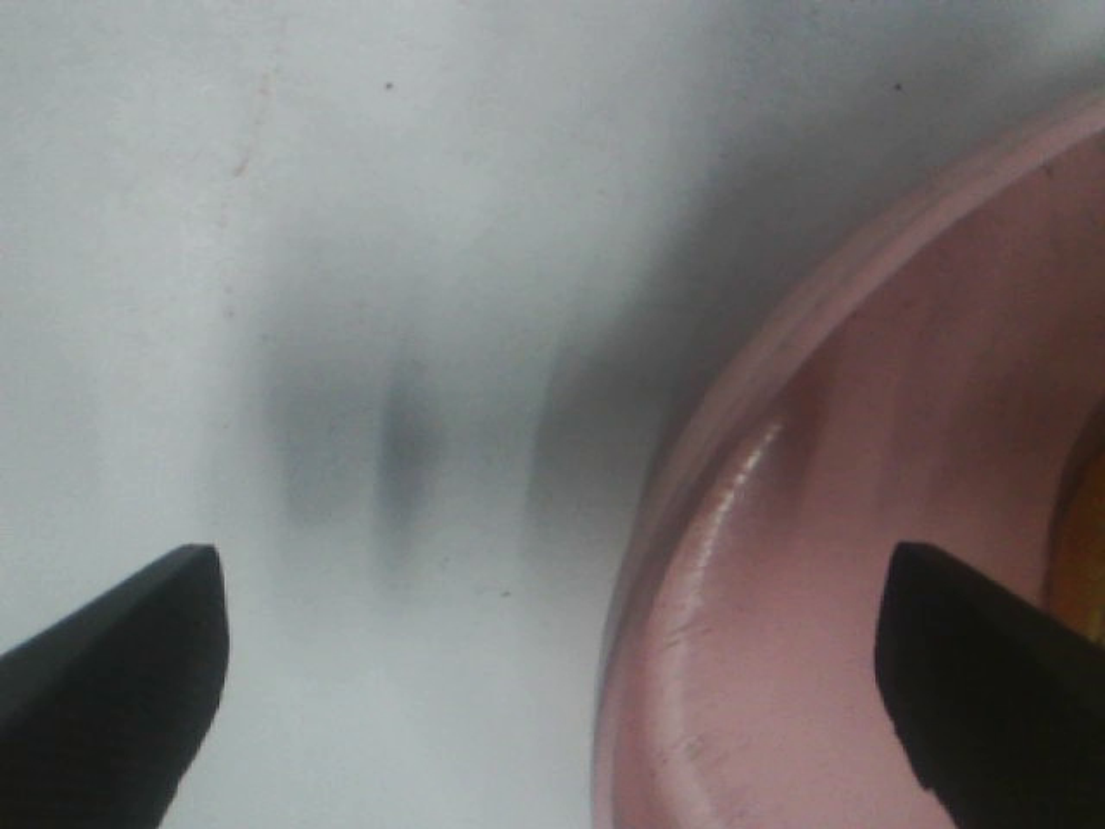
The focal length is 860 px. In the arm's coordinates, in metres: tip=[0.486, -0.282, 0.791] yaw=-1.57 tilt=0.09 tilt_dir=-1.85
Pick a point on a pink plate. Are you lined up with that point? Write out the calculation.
Pink plate: pixel (691, 572)
Going straight down, the gripper lands at: (537, 506)
Error right in the picture ≈ 0.027 m
Error up in the picture ≈ -0.012 m
Picture right, in the arm's axes = (cos(yaw), sin(yaw)) = (cos(-1.57), sin(-1.57)) = (0.001, -1.000)
Picture up, in the arm's axes = (-sin(yaw), cos(yaw)) = (1.000, 0.001)
Move = error right × picture right + error up × picture up = 0.027 × (0.001, -1.000) + (-0.012) × (1.000, 0.001) = (-0.012, -0.027) m
Target = tip + move = (0.486, -0.282) + (-0.012, -0.027) = (0.474, -0.309) m
Distance to move = √((-0.012)² + (-0.027)²) = 0.030 m
Lined up (within 0.02 m)? 0.030 ≥ 0.02, so no
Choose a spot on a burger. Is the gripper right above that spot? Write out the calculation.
Burger: pixel (1088, 537)
Going straight down, the gripper lands at: (537, 506)
Error right in the picture ≈ 0.092 m
Error up in the picture ≈ -0.003 m
Picture right, in the arm's axes = (cos(yaw), sin(yaw)) = (cos(-1.57), sin(-1.57)) = (0.001, -1.000)
Picture up, in the arm's axes = (-sin(yaw), cos(yaw)) = (1.000, 0.001)
Move = error right × picture right + error up × picture up = 0.092 × (0.001, -1.000) + (-0.003) × (1.000, 0.001) = (-0.003, -0.092) m
Target = tip + move = (0.486, -0.282) + (-0.003, -0.092) = (0.483, -0.374) m
Distance to move = √((-0.003)² + (-0.092)²) = 0.092 m
Lined up (within 0.02 m)? 0.092 ≥ 0.02, so no
